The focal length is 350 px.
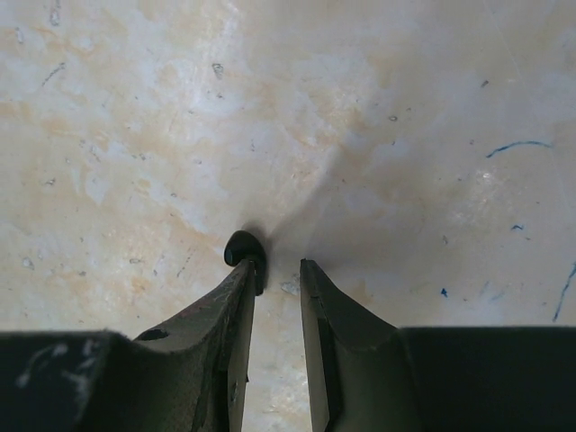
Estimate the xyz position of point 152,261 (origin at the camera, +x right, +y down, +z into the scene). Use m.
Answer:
(-0.069, 0.022, 0.180)

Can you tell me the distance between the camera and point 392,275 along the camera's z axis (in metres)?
0.141

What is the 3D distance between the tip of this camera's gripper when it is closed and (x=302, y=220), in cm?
2.2

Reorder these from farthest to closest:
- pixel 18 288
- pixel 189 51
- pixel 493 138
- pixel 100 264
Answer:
1. pixel 18 288
2. pixel 100 264
3. pixel 189 51
4. pixel 493 138

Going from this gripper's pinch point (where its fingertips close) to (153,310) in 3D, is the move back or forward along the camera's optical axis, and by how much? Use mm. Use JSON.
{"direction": "forward", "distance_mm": 44}

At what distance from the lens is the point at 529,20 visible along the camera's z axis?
0.100 metres

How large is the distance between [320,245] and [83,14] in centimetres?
13.7

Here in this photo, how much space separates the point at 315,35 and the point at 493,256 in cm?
10.0

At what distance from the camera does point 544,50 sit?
3.98 inches

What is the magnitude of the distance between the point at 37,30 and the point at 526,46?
0.624ft

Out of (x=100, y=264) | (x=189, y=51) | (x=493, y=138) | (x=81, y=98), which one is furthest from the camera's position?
(x=100, y=264)

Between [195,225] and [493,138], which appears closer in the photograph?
[493,138]

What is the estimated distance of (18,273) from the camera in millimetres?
222

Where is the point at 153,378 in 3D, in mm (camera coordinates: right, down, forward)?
(-16, 19, 42)

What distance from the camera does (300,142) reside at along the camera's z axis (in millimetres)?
134

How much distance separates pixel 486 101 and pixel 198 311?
0.350ft

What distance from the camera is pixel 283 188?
0.467ft

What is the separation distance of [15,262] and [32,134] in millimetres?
92

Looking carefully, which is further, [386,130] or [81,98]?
[81,98]

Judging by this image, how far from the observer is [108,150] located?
0.164 meters

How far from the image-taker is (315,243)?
0.147 m

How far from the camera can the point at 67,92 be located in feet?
0.525

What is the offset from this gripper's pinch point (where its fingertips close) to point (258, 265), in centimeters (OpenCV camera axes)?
(-0.9, 0.1, 0.7)

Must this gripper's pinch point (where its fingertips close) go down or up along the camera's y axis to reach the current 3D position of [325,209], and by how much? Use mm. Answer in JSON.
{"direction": "up", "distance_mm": 24}

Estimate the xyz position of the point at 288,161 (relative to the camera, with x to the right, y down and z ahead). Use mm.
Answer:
(0, -22, 138)

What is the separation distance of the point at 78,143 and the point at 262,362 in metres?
0.141

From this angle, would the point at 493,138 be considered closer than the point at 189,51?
Yes
